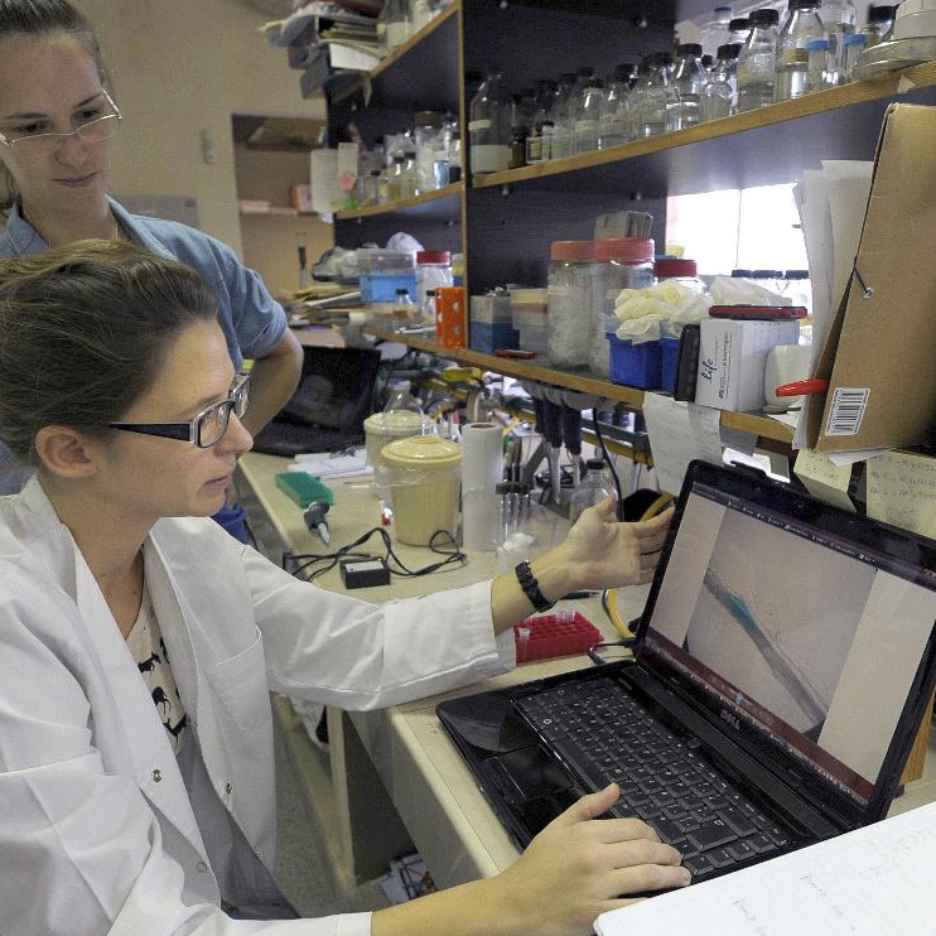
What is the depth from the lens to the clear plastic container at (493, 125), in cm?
145.4
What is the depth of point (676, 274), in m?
1.201
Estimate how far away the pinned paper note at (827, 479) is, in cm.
77.7
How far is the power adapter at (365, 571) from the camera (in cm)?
139.8
